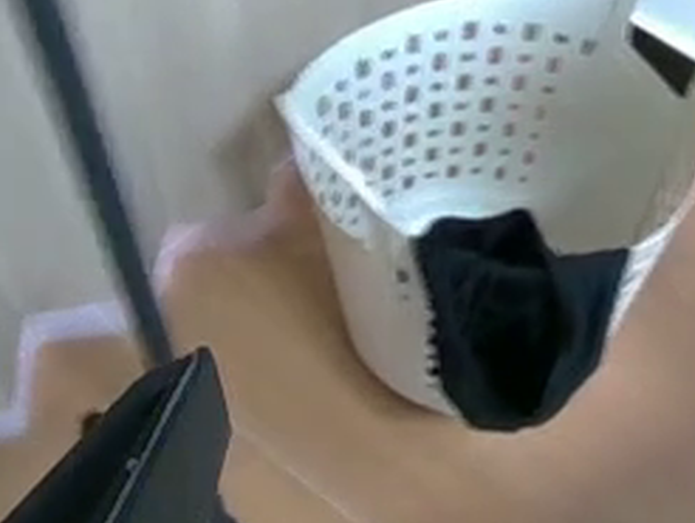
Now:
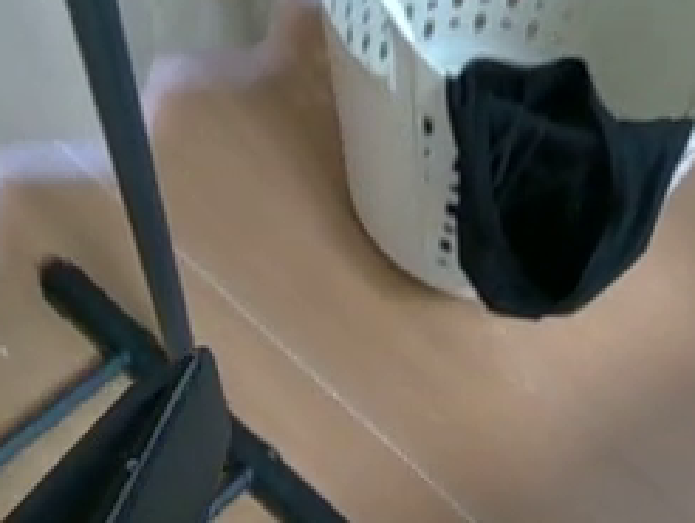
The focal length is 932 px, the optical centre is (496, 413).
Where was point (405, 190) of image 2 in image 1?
[392, 327]
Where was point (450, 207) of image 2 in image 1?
[431, 340]
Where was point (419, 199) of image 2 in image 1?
[405, 334]
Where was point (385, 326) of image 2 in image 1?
[387, 446]
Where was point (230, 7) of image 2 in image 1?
[233, 179]
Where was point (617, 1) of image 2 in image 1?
[570, 143]
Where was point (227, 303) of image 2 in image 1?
[244, 438]
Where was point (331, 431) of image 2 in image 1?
out of view
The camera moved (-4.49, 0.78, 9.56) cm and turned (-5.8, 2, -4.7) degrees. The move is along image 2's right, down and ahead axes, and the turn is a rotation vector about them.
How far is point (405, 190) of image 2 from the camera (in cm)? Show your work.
Same point in image 1: (392, 327)
Lens distortion: small
Corrected for the turn = (392, 327) rotated by (5.8, -2, 4.7) degrees = (369, 220)
Disparity in x = 369 − 405 = -36 px
Pixels from centre = 369 − 496 = -127 px
Depth = (focal length × move right − pixels from centre × move ahead) ÷ disparity = (932 × (-4.49) − (-127) × 9.56) ÷ (-36) = (-4184.68 − (-1214.12)) ÷ (-36) = -2970.56 ÷ (-36) = 82.5 cm
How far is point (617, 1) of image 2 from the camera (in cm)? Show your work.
Same point in image 1: (570, 143)
Lens distortion: small
Corrected for the turn = (570, 143) rotated by (5.8, -2, 4.7) degrees = (566, 44)
Disparity in x = 566 − 617 = -51 px
Pixels from centre = 566 − 496 = 70 px
Depth = (focal length × move right − pixels from centre × move ahead) ÷ disparity = (932 × (-4.49) − 70 × 9.56) ÷ (-51) = (-4184.68 − 669.2) ÷ (-51) = -4853.88 ÷ (-51) = 95.2 cm
